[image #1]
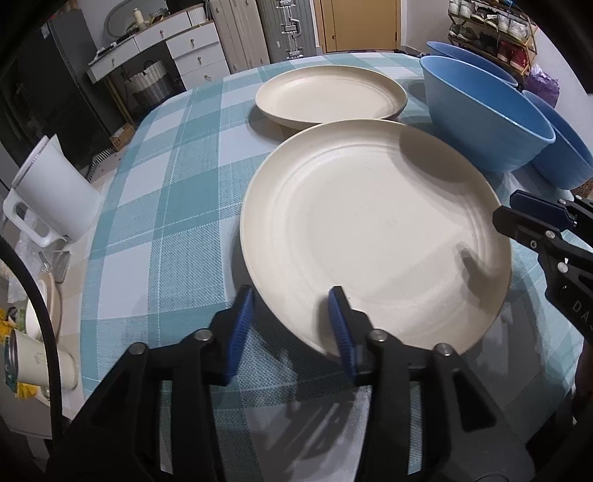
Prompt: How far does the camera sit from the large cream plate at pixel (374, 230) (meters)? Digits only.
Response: 0.178

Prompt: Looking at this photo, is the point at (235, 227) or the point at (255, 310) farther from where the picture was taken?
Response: point at (235, 227)

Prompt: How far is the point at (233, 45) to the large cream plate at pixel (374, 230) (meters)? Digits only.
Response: 1.988

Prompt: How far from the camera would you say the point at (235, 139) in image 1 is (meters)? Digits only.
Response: 0.289

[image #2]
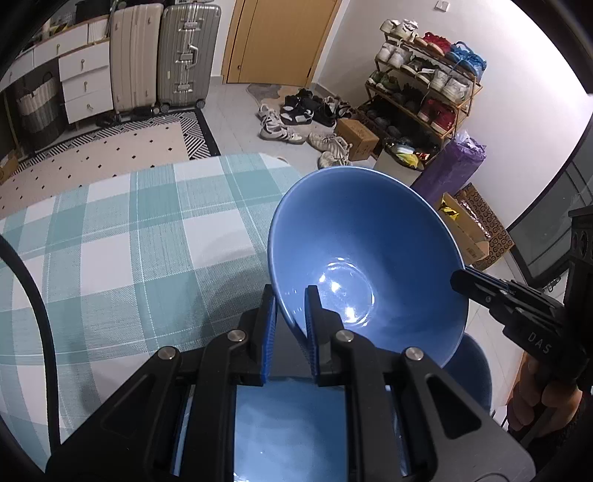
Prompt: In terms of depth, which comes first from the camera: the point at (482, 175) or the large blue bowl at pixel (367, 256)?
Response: large blue bowl at pixel (367, 256)

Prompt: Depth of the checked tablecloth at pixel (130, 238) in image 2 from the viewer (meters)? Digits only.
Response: 0.258

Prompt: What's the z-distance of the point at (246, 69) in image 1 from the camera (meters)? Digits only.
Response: 1.559

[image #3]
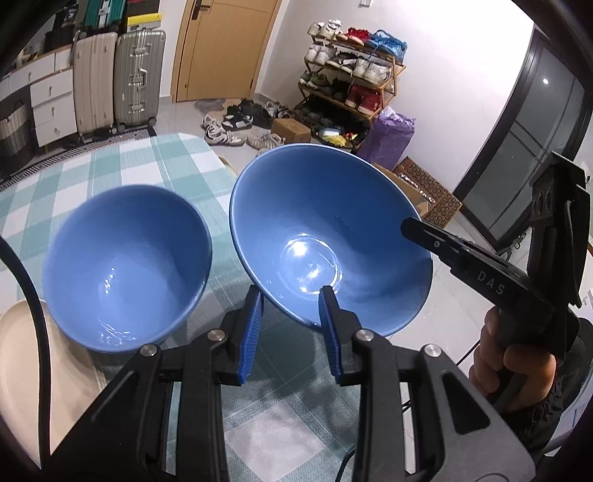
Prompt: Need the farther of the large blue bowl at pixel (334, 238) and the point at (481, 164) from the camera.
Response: point at (481, 164)

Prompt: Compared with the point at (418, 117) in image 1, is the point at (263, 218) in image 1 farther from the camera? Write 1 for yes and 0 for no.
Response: 0

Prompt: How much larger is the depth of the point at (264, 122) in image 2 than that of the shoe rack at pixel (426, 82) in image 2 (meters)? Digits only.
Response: 0.502

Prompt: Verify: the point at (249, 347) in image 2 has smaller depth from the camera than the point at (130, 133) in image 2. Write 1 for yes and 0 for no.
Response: 1

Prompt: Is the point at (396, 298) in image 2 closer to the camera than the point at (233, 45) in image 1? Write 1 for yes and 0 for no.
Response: 1

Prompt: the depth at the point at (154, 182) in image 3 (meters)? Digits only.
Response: 0.387

